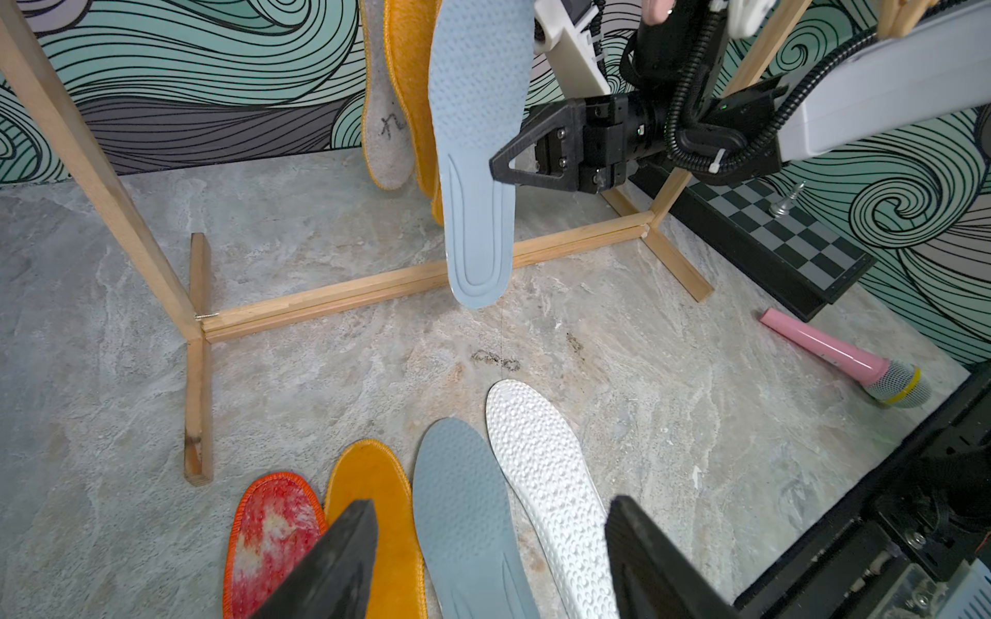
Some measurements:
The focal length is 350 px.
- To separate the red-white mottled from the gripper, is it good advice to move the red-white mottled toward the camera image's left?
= yes
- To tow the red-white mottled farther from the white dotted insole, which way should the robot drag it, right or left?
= left
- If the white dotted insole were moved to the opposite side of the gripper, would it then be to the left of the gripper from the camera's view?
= yes
